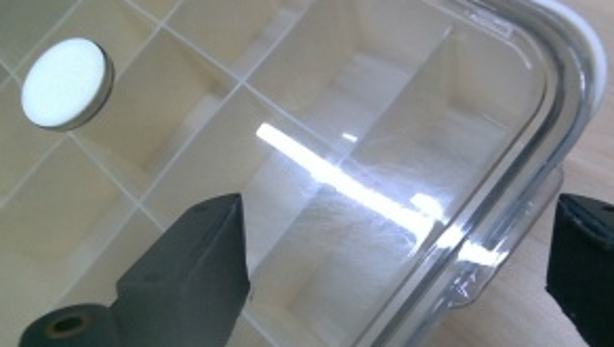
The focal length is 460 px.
Which sits further from the lens, the surface at (587, 106) or the surface at (244, 53)?
the surface at (244, 53)
Of the surface at (518, 316) and the surface at (497, 19), which has the smaller depth?
the surface at (497, 19)
Depth of the surface at (600, 184) from the viewer?
0.173 m
So how far away from us is the surface at (341, 171) in this picture?
0.167 m
The surface at (202, 270): more than 0.15 m from the lens or not?
nope
